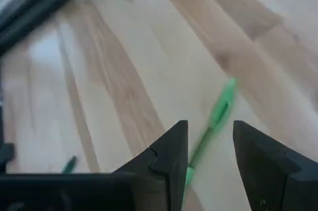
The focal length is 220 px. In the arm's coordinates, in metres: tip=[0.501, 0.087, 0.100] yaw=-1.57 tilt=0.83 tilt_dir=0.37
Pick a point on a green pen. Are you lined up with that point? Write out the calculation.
Green pen: at (216, 120)
Going straight down, the gripper lands at: (244, 153)
Gap right in the image ≈ -0.024 m
Gap up in the image ≈ 0.032 m
Image right, in the arm's axes = (cos(yaw), sin(yaw)) = (cos(-1.57), sin(-1.57)) = (0.001, -1.000)
Image up, in the arm's axes = (-sin(yaw), cos(yaw)) = (1.000, 0.001)
Move = gap right · image right + gap up · image up = -0.024 · (0.001, -1.000) + 0.032 · (1.000, 0.001) = (0.032, 0.024) m
Goal = tip + move = (0.501, 0.087) + (0.032, 0.024) = (0.533, 0.111) m
Distance to move = √(0.032² + 0.024²) = 0.040 m
Lined up (within 0.02 m)? 0.040 ≥ 0.02, so no
